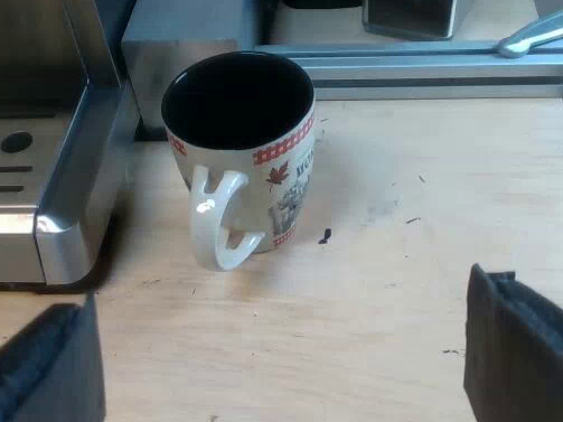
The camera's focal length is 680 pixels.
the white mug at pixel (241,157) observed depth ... 33.9 centimetres.
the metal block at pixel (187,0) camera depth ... 47.3 centimetres.
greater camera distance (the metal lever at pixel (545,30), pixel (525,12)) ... Pixel (525,12).
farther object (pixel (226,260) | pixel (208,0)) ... Pixel (208,0).
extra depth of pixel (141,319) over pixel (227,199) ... 5.3 centimetres.
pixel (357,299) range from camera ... 39.3 centimetres.
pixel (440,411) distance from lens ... 34.5 centimetres.
